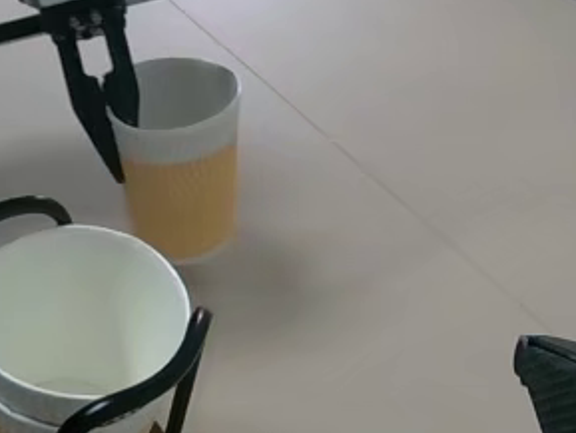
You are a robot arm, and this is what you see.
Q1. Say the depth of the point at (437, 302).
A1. 442 mm

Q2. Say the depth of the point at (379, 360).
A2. 401 mm

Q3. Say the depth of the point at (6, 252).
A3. 256 mm

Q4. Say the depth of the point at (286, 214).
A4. 474 mm

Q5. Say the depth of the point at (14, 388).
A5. 224 mm

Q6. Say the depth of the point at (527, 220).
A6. 514 mm

